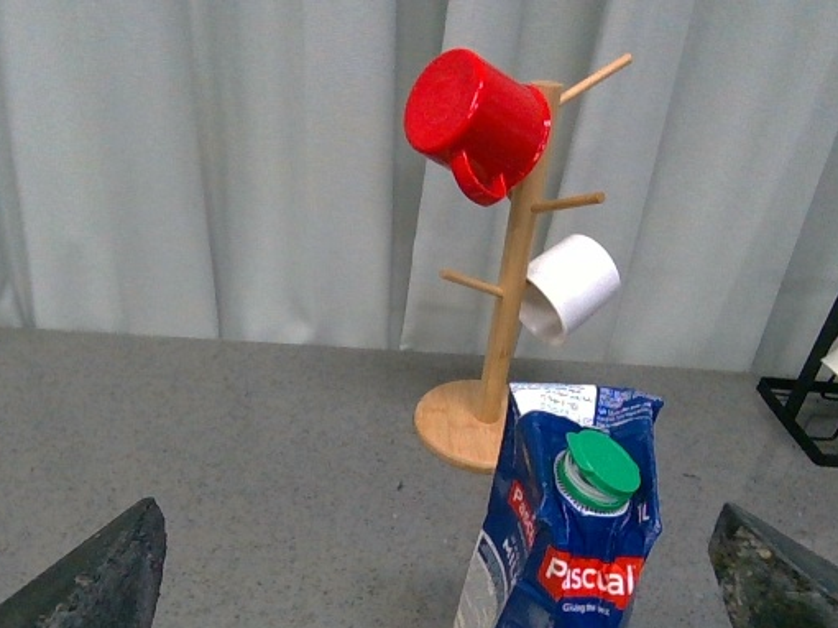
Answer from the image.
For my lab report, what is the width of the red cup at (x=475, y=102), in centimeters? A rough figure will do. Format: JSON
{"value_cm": 9}

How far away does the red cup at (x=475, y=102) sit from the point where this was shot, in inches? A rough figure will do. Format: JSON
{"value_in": 15}

